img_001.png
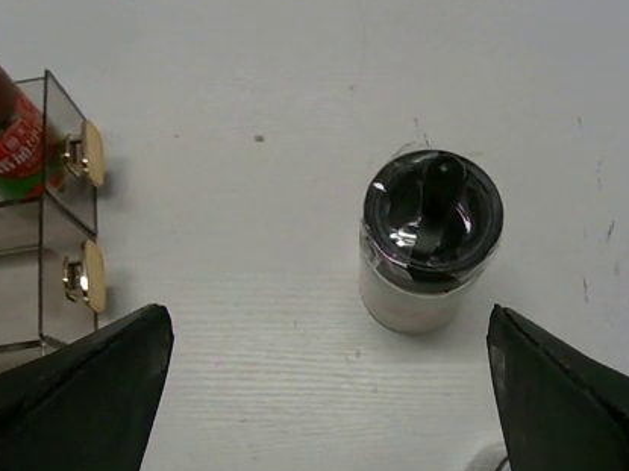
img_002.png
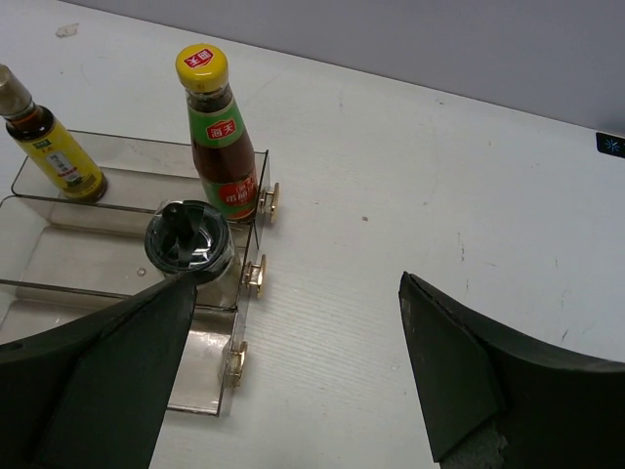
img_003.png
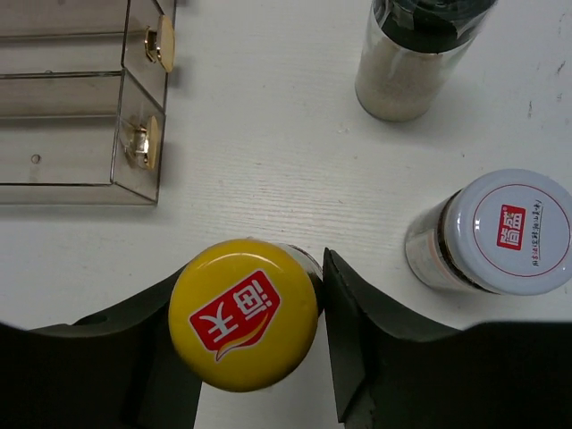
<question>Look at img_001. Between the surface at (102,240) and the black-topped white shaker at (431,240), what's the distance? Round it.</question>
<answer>About 23 cm</answer>
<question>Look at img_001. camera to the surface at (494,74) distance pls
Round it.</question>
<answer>About 41 cm</answer>
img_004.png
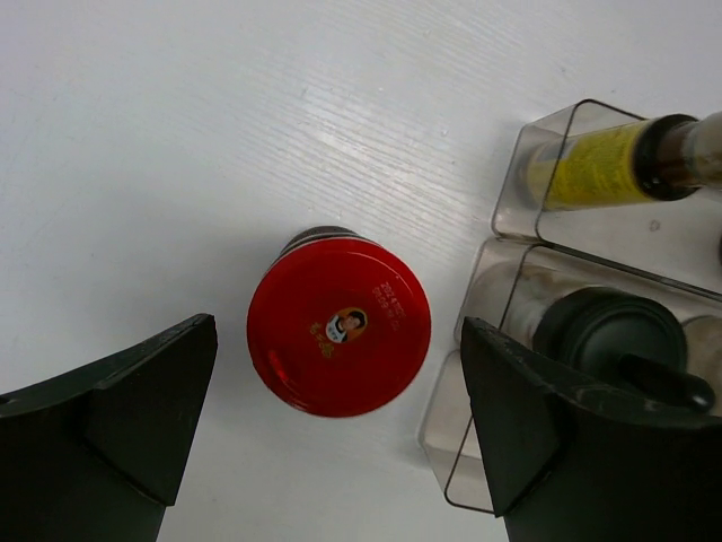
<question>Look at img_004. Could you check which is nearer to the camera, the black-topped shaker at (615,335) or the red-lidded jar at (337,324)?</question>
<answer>The red-lidded jar</answer>
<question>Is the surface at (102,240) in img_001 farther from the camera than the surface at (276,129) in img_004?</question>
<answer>Yes</answer>
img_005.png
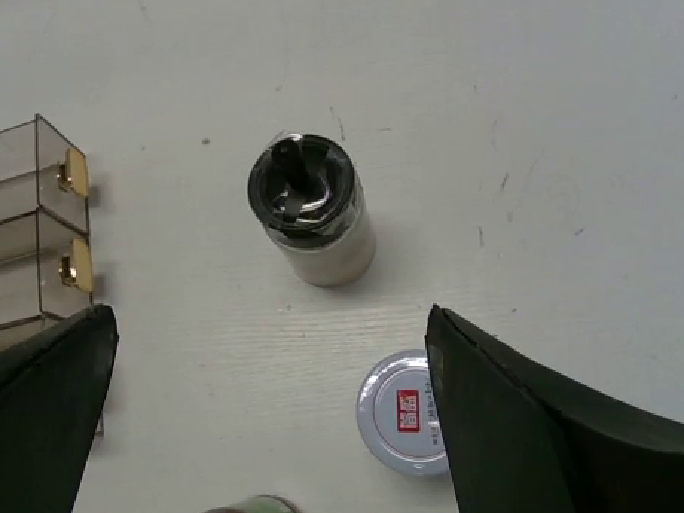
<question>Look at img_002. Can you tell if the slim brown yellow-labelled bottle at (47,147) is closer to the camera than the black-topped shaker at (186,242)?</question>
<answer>No</answer>
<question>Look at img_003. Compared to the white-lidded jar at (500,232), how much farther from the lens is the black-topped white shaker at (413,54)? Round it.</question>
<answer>About 3 cm</answer>
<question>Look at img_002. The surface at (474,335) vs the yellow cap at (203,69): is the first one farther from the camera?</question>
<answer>No</answer>
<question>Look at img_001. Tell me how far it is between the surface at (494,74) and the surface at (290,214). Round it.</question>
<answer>About 17 cm</answer>
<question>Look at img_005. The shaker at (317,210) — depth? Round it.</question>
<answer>About 32 cm</answer>
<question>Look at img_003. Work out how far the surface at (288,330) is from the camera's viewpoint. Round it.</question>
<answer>About 8 cm</answer>
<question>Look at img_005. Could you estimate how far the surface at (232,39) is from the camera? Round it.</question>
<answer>About 50 cm</answer>
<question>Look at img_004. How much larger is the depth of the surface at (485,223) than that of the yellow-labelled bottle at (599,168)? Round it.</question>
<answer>About 8 cm</answer>
